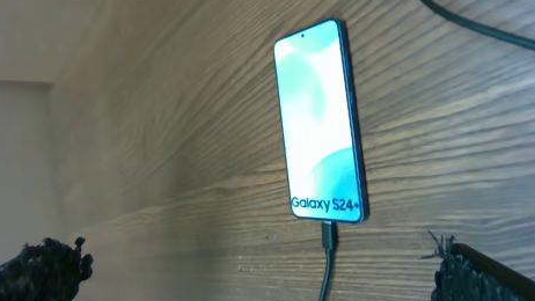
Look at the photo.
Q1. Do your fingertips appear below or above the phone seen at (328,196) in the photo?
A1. In the photo, the fingertips are below the phone seen at (328,196).

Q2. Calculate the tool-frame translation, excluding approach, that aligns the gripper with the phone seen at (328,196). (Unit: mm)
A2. The sideways and vertical offset from the gripper's axis to the phone seen at (328,196) is 52 mm to the right and 106 mm down.

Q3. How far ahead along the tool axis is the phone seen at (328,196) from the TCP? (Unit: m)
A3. Around 0.178 m forward.

